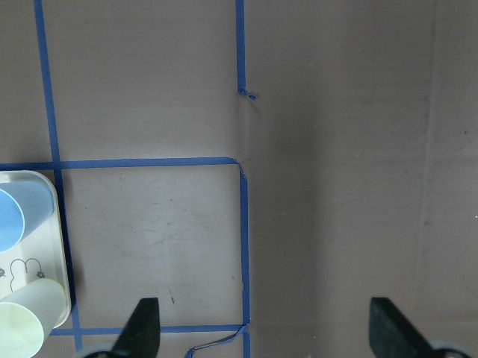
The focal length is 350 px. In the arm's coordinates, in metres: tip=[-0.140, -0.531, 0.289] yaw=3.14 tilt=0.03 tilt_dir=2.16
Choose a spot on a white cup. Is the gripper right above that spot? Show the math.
White cup: pixel (32, 309)
Going straight down, the gripper lands at: (248, 193)
Gap right in the picture ≈ -0.253 m
Gap up in the picture ≈ -0.117 m
Picture right, in the arm's axes = (cos(yaw), sin(yaw)) = (cos(3.14), sin(3.14)) = (-1.000, 0.002)
Picture up, in the arm's axes = (-sin(yaw), cos(yaw)) = (-0.002, -1.000)
Move = gap right × picture right + gap up × picture up = -0.253 × (-1.000, 0.002) + (-0.117) × (-0.002, -1.000) = (0.253, 0.116) m
Goal = tip + move = (-0.140, -0.531) + (0.253, 0.116) = (0.113, -0.415) m
Length of the move = √(0.253² + 0.116²) = 0.278 m
Lined up (within 0.02 m)? 0.278 ≥ 0.02, so no
